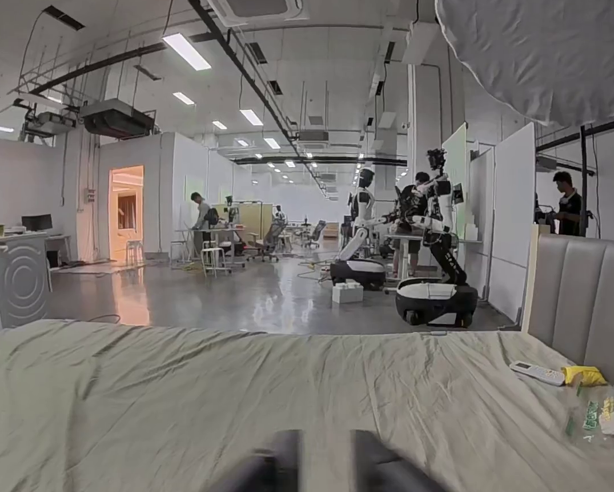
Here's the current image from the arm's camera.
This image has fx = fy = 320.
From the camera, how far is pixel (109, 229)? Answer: 6.86 meters.
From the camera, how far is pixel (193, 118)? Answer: 7.59 meters.
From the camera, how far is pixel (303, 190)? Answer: 7.45 meters.
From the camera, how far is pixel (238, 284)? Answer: 4.65 meters.
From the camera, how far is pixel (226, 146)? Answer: 7.95 meters.
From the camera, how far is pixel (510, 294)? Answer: 2.56 meters.
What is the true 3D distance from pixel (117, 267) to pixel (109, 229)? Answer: 1.43 meters.
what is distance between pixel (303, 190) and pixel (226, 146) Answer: 2.39 meters.
